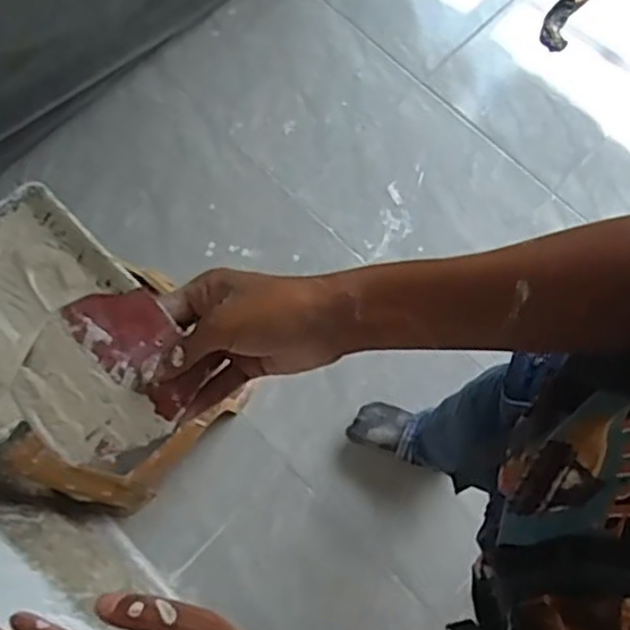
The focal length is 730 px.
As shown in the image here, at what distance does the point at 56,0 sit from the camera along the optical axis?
129.9 centimetres

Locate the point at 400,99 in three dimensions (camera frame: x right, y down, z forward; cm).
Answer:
(19.6, -48.1, 158.9)

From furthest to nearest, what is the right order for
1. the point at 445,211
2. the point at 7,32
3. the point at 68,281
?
the point at 445,211
the point at 7,32
the point at 68,281

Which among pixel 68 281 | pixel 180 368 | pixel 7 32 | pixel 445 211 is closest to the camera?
pixel 180 368

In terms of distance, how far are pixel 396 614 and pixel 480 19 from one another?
1253 millimetres

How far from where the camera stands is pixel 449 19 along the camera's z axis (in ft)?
5.307

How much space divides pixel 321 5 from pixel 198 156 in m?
0.457

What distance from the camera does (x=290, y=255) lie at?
1.524 m

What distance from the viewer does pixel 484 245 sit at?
1.510 meters

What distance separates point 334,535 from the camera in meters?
1.414

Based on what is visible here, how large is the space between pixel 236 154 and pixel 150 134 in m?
0.185

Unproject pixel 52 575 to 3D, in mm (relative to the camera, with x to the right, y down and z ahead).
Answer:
(-346, 351, 1095)

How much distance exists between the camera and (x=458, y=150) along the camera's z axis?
1538 mm

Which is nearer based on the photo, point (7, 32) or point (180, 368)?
point (180, 368)

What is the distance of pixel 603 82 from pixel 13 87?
1184 mm

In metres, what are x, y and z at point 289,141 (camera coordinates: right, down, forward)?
(-0.045, -0.378, 1.587)

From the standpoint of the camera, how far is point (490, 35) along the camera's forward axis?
1587 mm

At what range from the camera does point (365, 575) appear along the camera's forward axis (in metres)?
1.394

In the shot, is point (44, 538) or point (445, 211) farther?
point (445, 211)

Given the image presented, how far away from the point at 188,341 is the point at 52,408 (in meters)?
0.091

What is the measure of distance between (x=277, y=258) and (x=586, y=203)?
0.658m

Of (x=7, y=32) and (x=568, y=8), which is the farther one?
(x=568, y=8)

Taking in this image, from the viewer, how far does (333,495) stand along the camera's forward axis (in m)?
1.423
